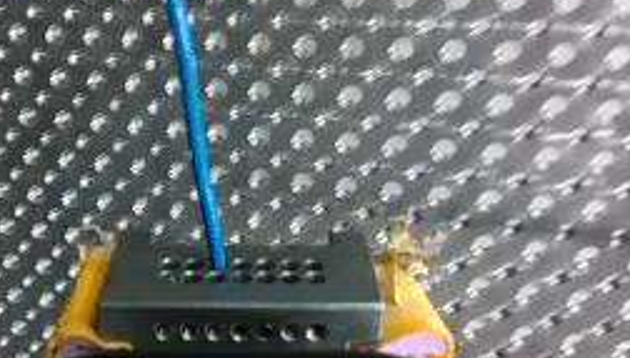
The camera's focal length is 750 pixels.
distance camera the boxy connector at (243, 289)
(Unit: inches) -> ~4 inches.
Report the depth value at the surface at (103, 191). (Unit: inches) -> ~14 inches.
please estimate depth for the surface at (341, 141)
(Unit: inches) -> ~13 inches.
